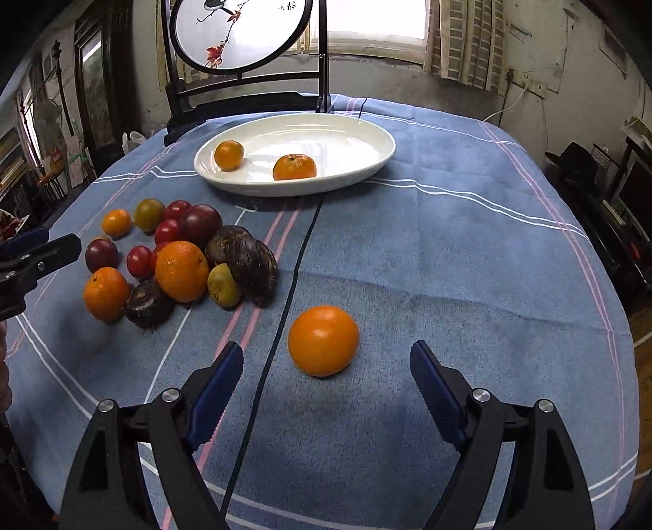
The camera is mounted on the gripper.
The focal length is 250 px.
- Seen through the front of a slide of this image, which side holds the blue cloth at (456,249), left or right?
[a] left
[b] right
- [b] right
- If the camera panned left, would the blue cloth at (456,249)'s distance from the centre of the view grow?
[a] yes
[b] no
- [a] yes
